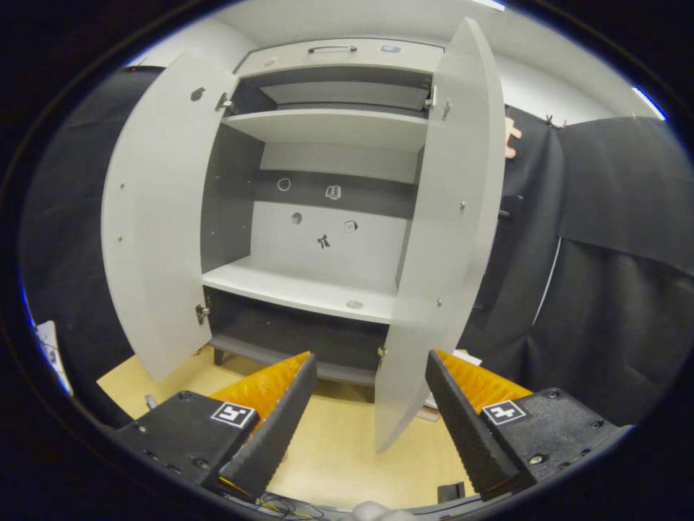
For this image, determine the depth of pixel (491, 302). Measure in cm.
92.5 cm
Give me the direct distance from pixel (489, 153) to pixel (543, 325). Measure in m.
1.173 m
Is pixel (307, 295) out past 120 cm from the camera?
nope
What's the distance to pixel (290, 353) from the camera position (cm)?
60.8 cm
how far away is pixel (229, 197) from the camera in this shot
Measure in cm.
58.1 cm
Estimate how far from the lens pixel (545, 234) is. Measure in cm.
78.0 cm
